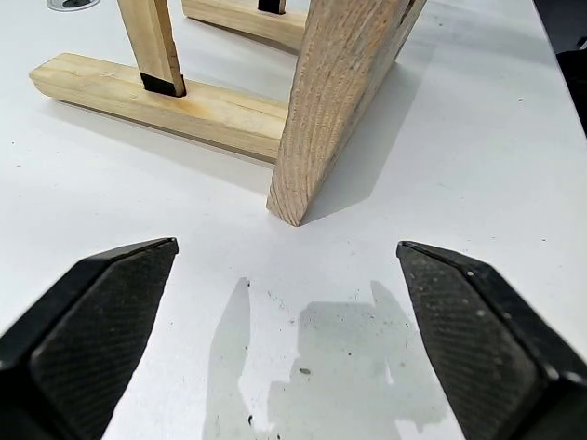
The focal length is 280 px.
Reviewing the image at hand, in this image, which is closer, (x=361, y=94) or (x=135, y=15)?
(x=361, y=94)

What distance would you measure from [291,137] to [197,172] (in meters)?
0.09

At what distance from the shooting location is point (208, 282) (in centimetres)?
15.1

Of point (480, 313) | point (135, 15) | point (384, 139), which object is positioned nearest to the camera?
point (480, 313)

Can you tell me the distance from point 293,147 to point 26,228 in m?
0.16

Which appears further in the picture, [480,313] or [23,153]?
[23,153]

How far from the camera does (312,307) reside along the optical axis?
14.9 cm

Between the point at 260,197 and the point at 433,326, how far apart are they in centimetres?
13.4

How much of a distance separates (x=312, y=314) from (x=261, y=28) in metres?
0.28

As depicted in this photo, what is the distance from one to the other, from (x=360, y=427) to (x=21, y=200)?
225mm

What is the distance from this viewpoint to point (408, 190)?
0.665 feet

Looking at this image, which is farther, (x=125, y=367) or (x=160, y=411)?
(x=160, y=411)

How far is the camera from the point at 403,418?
124 mm

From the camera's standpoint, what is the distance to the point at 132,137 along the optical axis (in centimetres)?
21.0

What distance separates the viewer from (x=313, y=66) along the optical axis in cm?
11.5

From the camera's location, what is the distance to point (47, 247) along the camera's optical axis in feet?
0.51

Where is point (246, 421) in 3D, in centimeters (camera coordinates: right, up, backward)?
(-2.0, -8.7, -11.8)

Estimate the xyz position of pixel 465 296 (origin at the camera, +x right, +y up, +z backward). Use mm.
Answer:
(39, -18, -64)

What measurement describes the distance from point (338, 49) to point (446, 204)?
138 millimetres

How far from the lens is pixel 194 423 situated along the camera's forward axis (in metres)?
0.12

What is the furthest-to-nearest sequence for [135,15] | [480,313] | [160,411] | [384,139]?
[384,139] → [135,15] → [160,411] → [480,313]

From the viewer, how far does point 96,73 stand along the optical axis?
0.21 meters

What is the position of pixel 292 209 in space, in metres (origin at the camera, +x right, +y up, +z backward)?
(-0.001, 0.006, -0.169)
